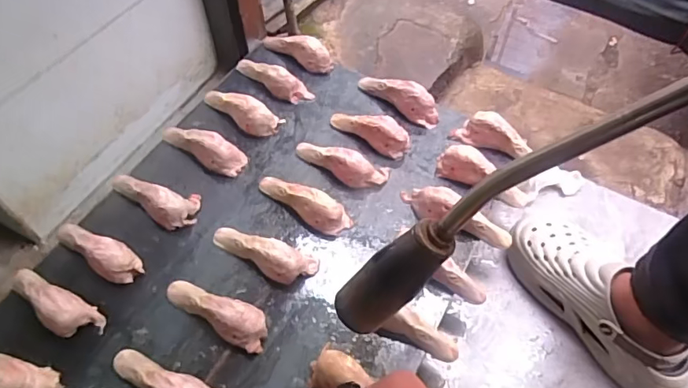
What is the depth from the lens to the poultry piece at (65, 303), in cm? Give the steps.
Edges: (13, 280), (103, 332)
True span across the line of sight ~ 12.4 cm
Span in the image = sqrt((103 - 13)**2 + (332 - 280)**2) = 104 px
Focal length ~ 510 px
Distance = focal length * true span / span in the image = 510 * 12.4 / 104 = 60.8 cm
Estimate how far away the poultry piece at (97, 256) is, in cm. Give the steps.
Edges: (63, 224), (133, 281)
True span across the line of sight ~ 11.6 cm
Span in the image = sqrt((133 - 63)**2 + (281 - 224)**2) = 90 px
Distance = focal length * true span / span in the image = 510 * 11.6 / 90 = 65.7 cm
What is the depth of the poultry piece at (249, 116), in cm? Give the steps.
Edges: (210, 91), (271, 135)
True span across the line of sight ~ 11.7 cm
Span in the image = sqrt((271 - 210)**2 + (135 - 91)**2) = 75 px
Distance = focal length * true span / span in the image = 510 * 11.7 / 75 = 79.6 cm
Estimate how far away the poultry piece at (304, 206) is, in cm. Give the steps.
Edges: (265, 176), (342, 230)
True span across the line of sight ~ 12.9 cm
Span in the image = sqrt((342 - 265)**2 + (230 - 176)**2) = 94 px
Distance = focal length * true span / span in the image = 510 * 12.9 / 94 = 70.0 cm
